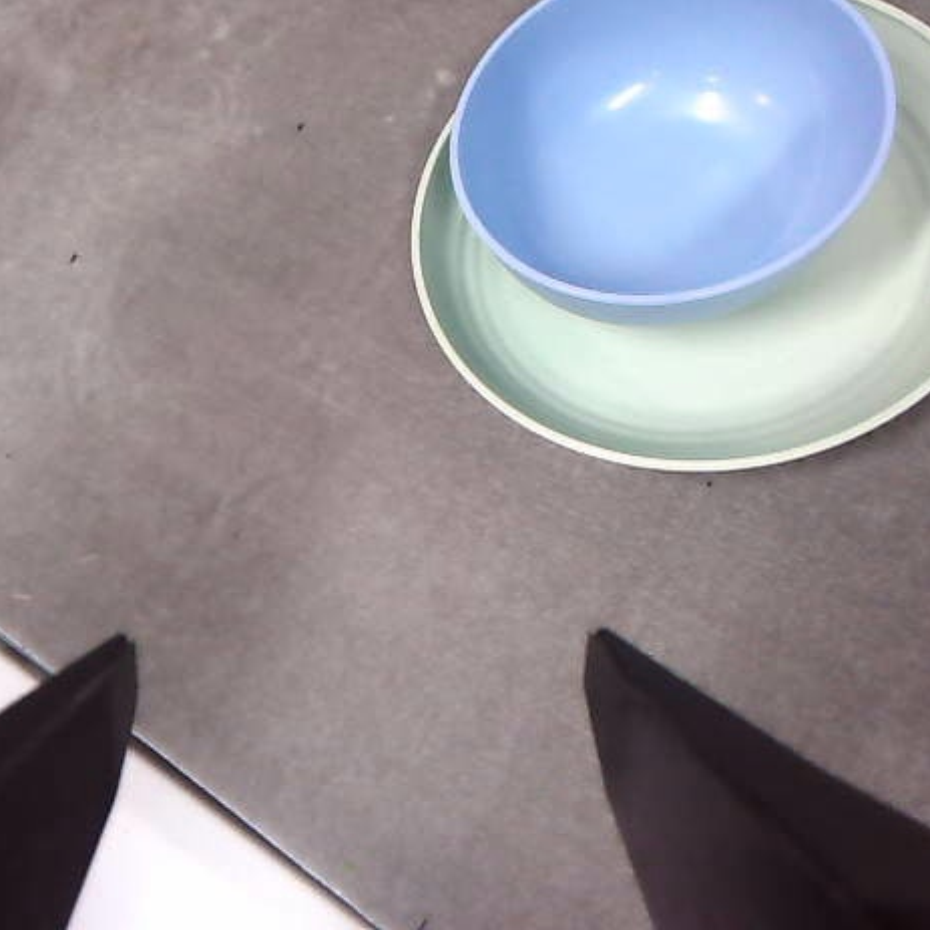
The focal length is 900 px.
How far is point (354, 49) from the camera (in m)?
0.42
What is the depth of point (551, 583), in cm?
31.1
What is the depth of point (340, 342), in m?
0.37
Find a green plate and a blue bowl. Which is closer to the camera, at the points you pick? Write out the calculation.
Green plate: at (792, 376), depth ≈ 30.8 cm
Blue bowl: at (671, 131), depth ≈ 35.6 cm
Compare the depths: 30.8 < 35.6
Closer to the camera: green plate
